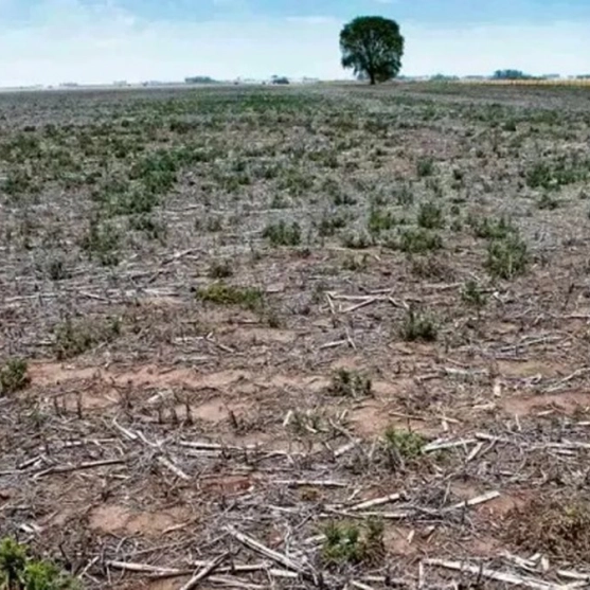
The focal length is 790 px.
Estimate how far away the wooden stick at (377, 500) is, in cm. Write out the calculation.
Endpoints: (350, 509), (404, 494)
Real size ~ 33.1 cm
Size in the image = sqrt((404 - 350)**2 + (509 - 494)**2) = 56 px
Distance from the camera = focal length * real size / size in the image = 790 * 33.1 / 56 = 466.9 cm
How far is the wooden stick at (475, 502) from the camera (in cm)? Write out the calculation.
Endpoints: (447, 511), (499, 492)
Real size ~ 33.2 cm
Size in the image = sqrt((499 - 447)**2 + (511 - 492)**2) = 55 px
Distance from the camera = focal length * real size / size in the image = 790 * 33.2 / 55 = 476.9 cm
